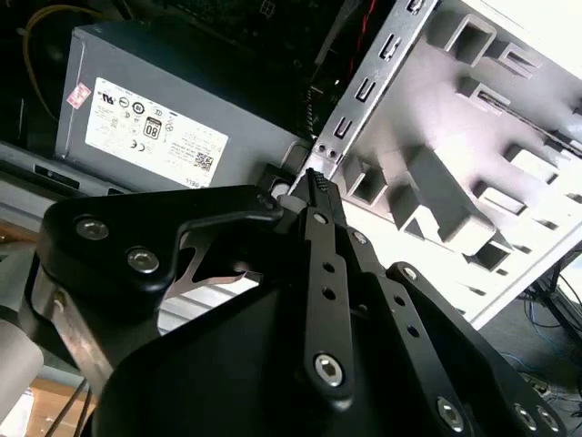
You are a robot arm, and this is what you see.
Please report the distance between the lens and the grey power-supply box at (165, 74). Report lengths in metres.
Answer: Roughly 0.193 metres
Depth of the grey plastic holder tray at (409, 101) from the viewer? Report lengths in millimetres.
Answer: Roughly 343 millimetres
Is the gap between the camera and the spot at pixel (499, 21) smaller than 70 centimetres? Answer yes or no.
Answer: Yes
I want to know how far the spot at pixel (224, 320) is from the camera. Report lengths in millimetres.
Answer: Roughly 75 millimetres
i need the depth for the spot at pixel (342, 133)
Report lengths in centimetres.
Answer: Roughly 19.3 centimetres
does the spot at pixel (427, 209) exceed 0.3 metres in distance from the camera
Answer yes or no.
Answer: Yes
